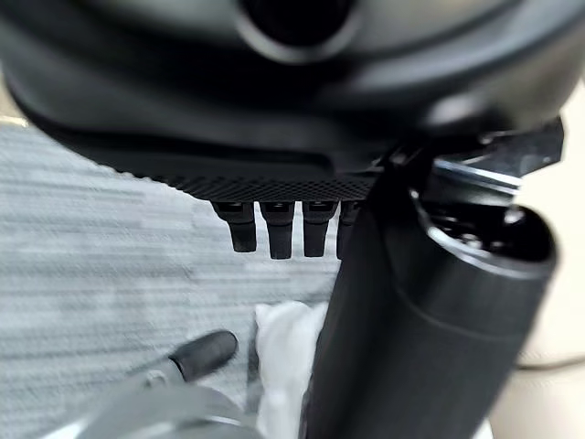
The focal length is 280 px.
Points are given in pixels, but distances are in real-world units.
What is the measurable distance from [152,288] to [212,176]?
0.58m

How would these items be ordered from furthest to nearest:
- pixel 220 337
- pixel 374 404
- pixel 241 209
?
1. pixel 220 337
2. pixel 241 209
3. pixel 374 404

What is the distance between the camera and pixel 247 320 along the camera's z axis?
1.986ft

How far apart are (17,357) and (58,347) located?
0.06 m

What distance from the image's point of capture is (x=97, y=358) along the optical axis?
1.668 ft

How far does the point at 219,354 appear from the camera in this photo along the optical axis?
0.45m

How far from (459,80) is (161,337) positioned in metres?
0.63

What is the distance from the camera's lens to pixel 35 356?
480 millimetres

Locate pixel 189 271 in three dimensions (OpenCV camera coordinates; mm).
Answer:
(-247, 87, 590)

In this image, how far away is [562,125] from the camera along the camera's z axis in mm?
61

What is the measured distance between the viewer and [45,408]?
0.47 metres

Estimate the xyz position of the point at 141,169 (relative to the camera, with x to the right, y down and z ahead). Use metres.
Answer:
(-0.040, -0.015, 0.068)

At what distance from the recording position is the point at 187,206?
0.62 metres

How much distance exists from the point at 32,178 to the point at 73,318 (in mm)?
287

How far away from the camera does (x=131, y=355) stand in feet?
1.72

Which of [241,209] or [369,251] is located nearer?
[369,251]

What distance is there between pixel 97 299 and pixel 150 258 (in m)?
0.12

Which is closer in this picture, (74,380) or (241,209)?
(241,209)

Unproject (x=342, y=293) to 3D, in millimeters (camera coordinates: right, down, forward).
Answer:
(10, 16, 72)

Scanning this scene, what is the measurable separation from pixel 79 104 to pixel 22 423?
0.69m

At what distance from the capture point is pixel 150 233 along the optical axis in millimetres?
583

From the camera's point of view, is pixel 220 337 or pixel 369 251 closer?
pixel 369 251

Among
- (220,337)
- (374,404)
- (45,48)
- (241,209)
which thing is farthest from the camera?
(220,337)
